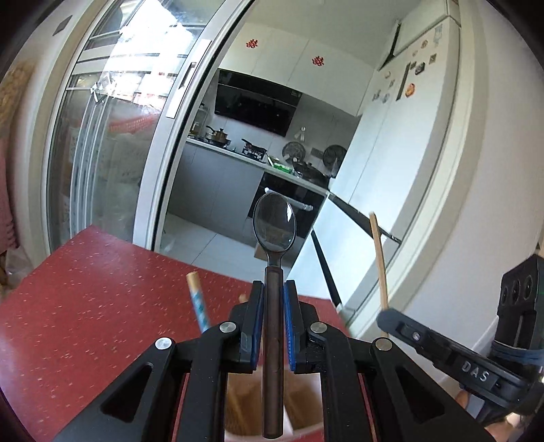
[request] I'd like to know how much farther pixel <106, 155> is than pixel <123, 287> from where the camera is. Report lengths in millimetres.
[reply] 143
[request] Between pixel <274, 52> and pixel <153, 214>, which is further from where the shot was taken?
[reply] pixel <274, 52>
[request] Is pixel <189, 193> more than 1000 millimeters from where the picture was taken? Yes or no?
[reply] yes
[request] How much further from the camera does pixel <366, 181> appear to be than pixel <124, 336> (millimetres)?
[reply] 584
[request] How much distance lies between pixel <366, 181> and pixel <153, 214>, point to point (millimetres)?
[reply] 807
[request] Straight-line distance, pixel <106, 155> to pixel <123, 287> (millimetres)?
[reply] 443
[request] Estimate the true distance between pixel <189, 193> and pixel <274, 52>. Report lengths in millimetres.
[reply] 1647
